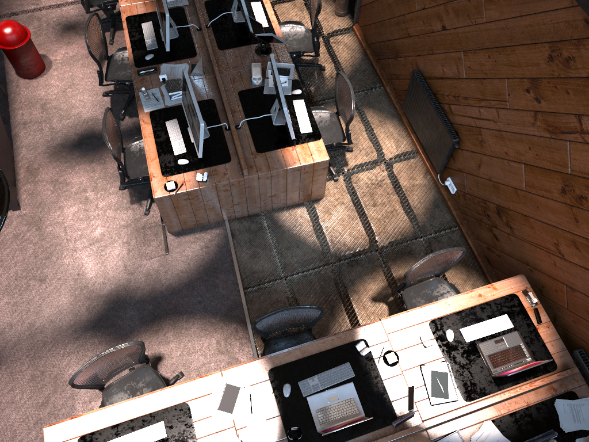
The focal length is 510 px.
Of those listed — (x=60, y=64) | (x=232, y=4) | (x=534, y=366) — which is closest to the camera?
(x=534, y=366)

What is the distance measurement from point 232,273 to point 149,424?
1766mm

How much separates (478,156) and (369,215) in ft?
4.26

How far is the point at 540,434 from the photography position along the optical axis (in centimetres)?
375

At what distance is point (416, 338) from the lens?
13.8 ft

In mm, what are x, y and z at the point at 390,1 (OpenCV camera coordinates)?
(1094, -2506, 5824)

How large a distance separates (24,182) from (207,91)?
2312mm

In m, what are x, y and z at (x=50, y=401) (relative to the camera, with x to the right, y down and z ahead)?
(-2.20, 1.63, 4.60)

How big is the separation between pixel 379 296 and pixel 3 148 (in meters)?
4.37

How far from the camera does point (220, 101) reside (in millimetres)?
5370

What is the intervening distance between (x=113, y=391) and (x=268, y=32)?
13.5 feet

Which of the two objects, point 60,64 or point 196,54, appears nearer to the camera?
point 196,54

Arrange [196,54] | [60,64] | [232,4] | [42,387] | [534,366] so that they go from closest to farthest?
[534,366], [42,387], [196,54], [232,4], [60,64]

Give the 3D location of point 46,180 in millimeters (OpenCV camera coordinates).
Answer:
(-2784, -455, 5721)

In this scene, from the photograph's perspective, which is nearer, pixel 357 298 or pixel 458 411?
pixel 458 411

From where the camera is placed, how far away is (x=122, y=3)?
6062mm

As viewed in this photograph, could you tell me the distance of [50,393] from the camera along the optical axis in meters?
4.64

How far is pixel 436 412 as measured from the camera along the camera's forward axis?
3.93 m

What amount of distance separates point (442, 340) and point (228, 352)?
1.97 meters

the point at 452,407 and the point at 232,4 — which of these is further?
the point at 232,4

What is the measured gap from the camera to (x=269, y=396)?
3.96m

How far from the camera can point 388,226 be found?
18.2 feet

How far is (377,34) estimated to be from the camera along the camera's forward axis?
6.40 meters
